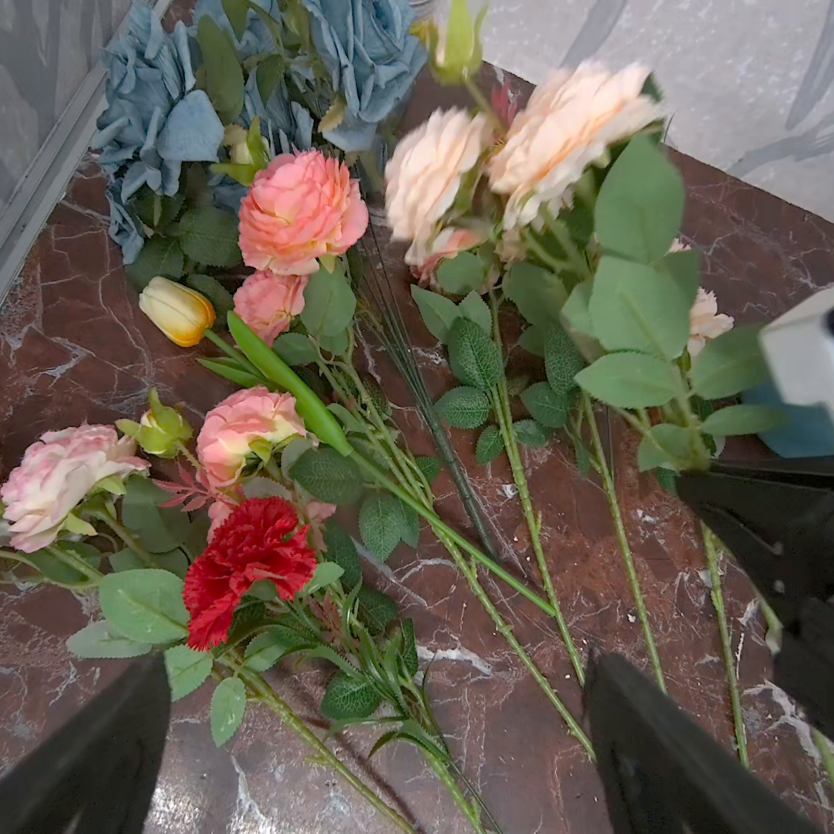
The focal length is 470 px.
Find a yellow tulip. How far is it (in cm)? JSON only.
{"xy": [179, 310], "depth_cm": 28.6}
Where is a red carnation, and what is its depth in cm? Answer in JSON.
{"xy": [251, 563], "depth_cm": 20.6}
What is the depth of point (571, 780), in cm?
30.9
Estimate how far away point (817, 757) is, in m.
0.345
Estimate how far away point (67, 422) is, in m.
0.300
